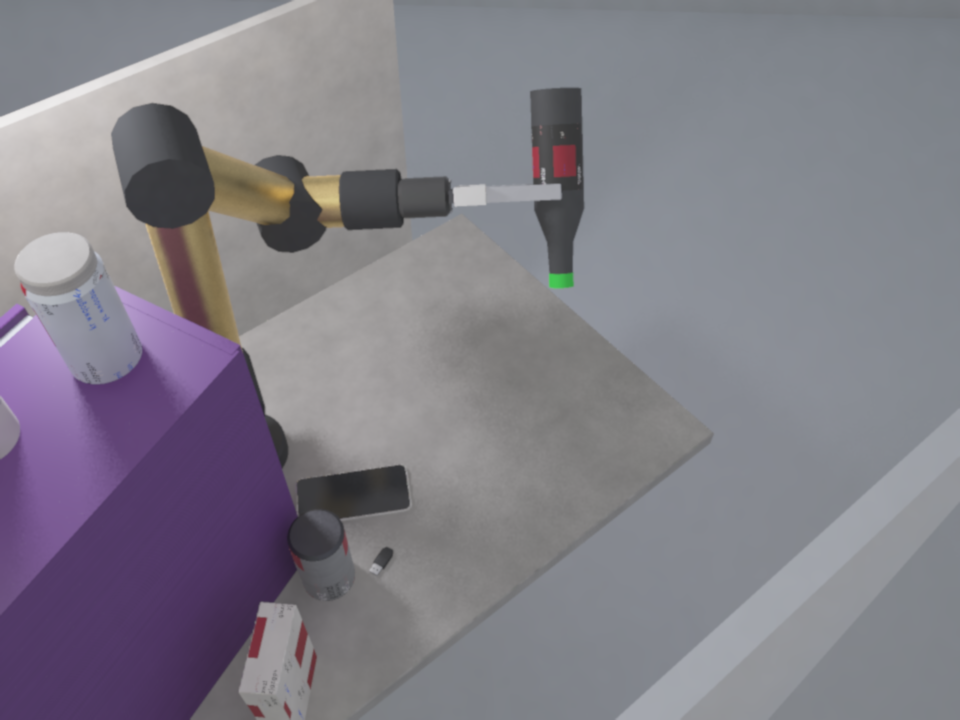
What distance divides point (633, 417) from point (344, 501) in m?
0.422

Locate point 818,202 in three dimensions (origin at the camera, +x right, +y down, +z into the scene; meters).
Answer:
(0.975, -0.454, 2.577)

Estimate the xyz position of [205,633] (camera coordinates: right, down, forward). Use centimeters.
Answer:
(-29.8, 29.7, 97.1)

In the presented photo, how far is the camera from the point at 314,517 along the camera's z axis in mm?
1041

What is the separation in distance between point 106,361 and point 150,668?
1.091 feet

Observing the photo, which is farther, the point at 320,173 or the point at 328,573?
the point at 320,173

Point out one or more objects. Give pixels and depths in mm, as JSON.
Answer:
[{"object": "box", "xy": [278, 665], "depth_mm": 900}, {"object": "phone", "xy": [357, 493], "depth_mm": 1189}]

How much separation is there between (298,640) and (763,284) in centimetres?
178.1

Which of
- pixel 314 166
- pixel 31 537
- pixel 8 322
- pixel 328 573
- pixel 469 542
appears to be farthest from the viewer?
pixel 314 166

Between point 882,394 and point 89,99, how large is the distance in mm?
1836

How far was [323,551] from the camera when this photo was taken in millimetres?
1015

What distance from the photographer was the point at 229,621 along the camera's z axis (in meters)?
1.013

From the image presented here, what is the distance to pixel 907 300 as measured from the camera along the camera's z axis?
2348 mm

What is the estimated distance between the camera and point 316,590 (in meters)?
1.079

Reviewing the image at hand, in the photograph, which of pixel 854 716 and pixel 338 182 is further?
pixel 854 716

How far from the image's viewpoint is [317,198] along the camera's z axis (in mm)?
1043

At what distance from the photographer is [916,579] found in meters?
1.873

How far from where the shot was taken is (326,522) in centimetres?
103.7
